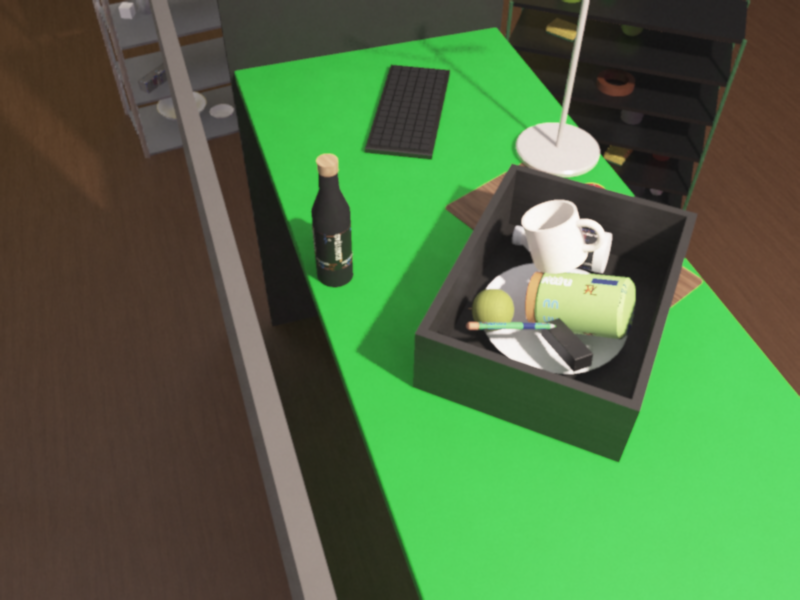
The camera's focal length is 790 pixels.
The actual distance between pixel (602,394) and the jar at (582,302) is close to 174 millimeters.
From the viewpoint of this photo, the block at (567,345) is 1091 millimeters away.
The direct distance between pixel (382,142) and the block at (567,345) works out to 610 millimeters.
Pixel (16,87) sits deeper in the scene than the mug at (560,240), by 2020 millimeters.
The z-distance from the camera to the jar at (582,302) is 1116 millimeters.
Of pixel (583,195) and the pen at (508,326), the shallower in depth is the pen at (508,326).
